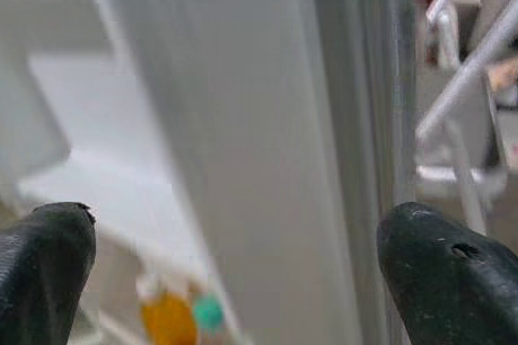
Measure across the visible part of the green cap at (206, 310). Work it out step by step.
Physical span ≈ 3.1 cm
Endpoints: (203, 299), (213, 329)
Span in pixels = √((213 - 203)² + (329 - 299)²) = 32 px
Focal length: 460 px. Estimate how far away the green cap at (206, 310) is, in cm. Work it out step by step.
Distance = focal length × physical span / span in pixels = 460 × 3.1 / 32 = 44.6 cm
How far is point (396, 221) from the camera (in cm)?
9.5
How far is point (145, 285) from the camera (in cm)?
54.2
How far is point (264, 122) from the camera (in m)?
0.237
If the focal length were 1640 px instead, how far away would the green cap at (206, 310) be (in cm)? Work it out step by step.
Distance = focal length × physical span / span in pixels = 1640 × 3.1 / 32 = 158.9 cm
